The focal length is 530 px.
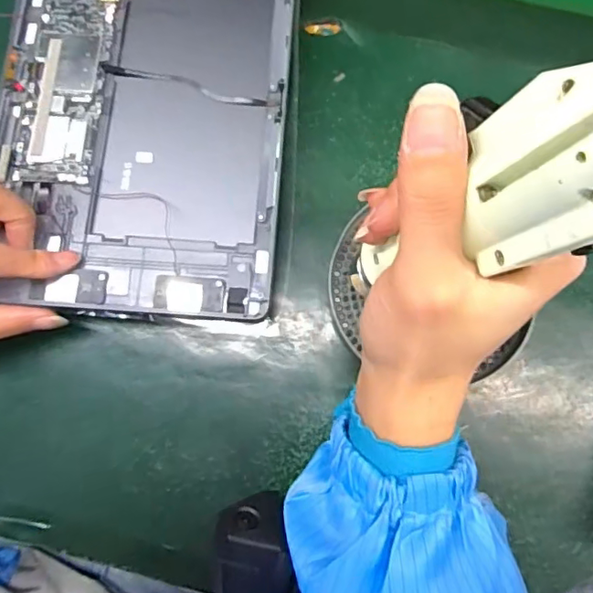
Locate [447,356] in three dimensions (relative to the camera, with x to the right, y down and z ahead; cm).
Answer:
(5.2, 2.0, 18.4)

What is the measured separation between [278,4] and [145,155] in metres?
0.123

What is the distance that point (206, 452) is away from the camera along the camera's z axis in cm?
30.3

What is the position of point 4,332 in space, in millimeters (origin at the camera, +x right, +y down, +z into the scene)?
(-153, 18, 285)

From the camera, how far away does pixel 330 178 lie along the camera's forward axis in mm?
326

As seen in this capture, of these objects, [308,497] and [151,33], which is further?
[151,33]

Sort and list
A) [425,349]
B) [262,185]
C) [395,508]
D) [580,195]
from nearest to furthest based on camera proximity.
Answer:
1. [580,195]
2. [425,349]
3. [395,508]
4. [262,185]

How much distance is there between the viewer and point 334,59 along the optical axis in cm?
33.7

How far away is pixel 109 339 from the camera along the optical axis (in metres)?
0.314

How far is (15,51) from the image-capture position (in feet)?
1.010

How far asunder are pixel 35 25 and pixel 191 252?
0.175 metres

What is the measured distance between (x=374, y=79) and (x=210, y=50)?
0.344 ft

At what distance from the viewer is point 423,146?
150mm

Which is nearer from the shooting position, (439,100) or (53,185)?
(439,100)

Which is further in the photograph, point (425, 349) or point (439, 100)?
point (425, 349)

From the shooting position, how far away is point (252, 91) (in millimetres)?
306

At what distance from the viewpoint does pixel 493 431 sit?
297 millimetres

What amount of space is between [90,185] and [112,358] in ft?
0.329

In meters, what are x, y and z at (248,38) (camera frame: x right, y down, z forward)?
(-0.029, -0.156, 0.312)

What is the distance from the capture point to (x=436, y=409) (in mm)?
203

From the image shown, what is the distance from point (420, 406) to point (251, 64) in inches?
8.71

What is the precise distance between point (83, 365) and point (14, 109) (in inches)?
6.18

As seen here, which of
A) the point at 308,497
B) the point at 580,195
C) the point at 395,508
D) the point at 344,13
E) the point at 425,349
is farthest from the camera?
the point at 344,13
